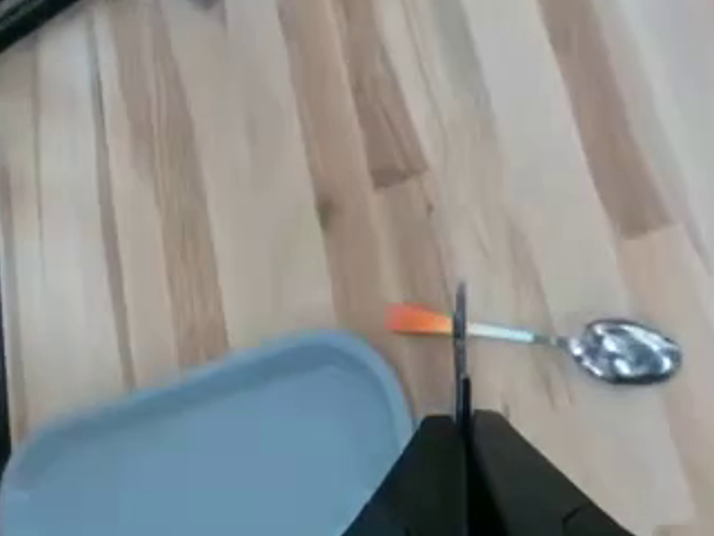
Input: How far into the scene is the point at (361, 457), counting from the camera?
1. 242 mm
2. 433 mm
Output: 2
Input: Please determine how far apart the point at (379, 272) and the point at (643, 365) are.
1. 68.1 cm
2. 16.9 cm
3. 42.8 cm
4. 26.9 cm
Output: 2
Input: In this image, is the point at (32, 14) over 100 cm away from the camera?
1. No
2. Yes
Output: 1
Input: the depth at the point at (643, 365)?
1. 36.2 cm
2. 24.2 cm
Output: 1
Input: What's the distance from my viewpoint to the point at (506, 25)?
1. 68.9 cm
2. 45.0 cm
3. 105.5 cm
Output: 2
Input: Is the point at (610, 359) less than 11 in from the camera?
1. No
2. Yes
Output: 1
